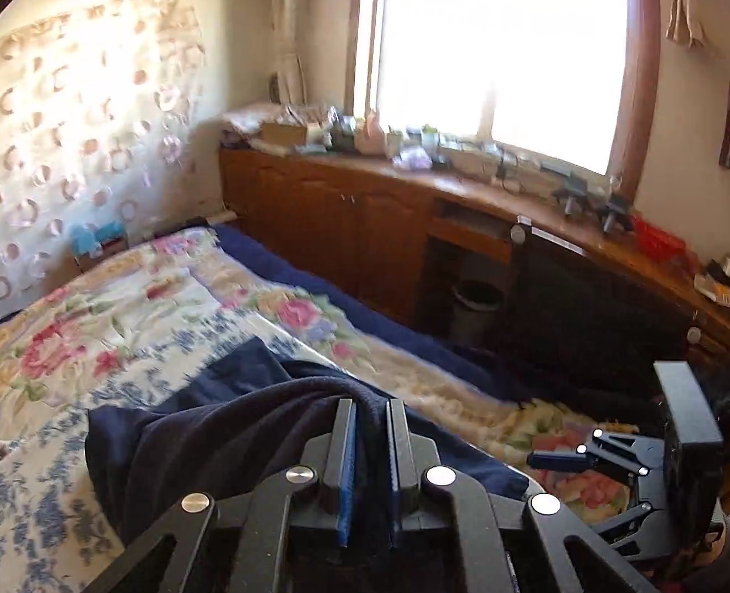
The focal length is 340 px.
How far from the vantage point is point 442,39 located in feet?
4.195

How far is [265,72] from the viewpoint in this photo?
1.783 metres

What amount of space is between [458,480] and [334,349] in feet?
2.284

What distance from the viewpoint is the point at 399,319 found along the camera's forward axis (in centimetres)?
150.8

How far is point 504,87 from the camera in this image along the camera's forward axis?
1228 mm

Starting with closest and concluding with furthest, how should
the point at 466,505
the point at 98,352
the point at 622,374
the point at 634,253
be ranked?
1. the point at 466,505
2. the point at 622,374
3. the point at 98,352
4. the point at 634,253

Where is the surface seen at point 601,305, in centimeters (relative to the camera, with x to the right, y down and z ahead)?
(47.8, 0.8, 57.0)

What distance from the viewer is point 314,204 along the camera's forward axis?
1.543m

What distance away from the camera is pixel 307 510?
0.069 metres

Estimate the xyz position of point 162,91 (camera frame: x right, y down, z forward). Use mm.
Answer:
(-1091, -1144, 1357)

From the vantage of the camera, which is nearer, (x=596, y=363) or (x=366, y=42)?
(x=596, y=363)

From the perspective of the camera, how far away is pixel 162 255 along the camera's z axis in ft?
3.654

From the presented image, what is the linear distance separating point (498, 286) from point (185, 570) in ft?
5.247

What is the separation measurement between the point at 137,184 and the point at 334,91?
1191mm

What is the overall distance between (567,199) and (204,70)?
196.4 cm

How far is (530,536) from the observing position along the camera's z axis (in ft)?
0.185

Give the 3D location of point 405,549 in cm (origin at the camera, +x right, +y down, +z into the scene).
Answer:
(0.9, 6.0, 6.4)

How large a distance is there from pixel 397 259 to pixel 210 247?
74.0 cm

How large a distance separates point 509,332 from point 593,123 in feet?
3.437

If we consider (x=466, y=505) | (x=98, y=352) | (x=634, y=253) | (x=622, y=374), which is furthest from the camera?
(x=634, y=253)

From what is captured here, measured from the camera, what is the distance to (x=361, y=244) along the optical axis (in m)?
1.469

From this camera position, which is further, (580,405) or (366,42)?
(366,42)

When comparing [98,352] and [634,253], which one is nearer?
[98,352]
